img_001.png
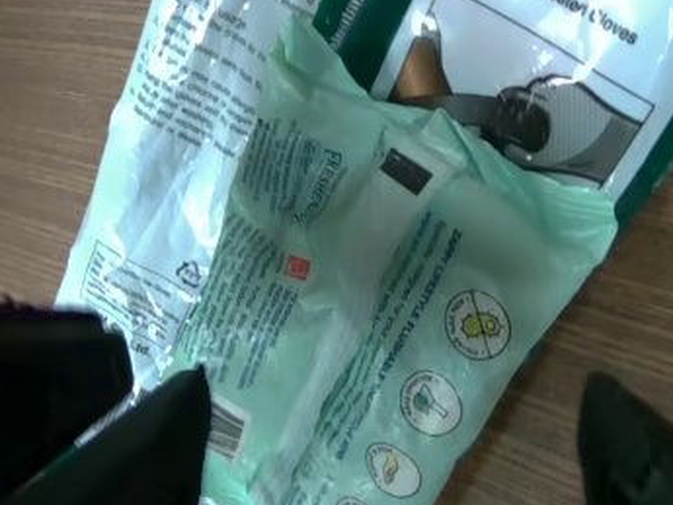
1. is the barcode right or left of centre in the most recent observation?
left
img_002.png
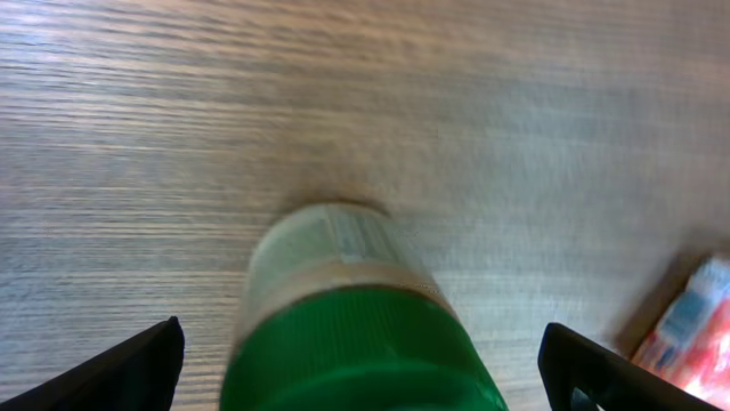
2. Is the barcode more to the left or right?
right
